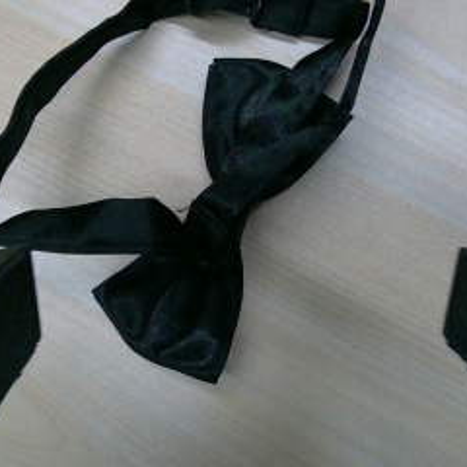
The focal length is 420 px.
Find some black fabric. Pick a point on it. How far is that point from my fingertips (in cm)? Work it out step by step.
Where the fingertips would meet: at (237, 257), depth ≈ 11.2 cm
Black fabric: at (275, 121), depth ≈ 13.0 cm
Forward = object depth - fingertip depth = 13.0 - 11.2 = 1.8 cm
Right of the fingertips ≈ 1.3 cm
Down from the fingertips ≈ -4.1 cm
Straight-line distance = √(forward² + right² + down²) = √(1.8² + 1.3² + (-4.1)²) = 4.7 cm
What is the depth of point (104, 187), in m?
0.15
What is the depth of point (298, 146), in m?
0.12
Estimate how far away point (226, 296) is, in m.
0.13
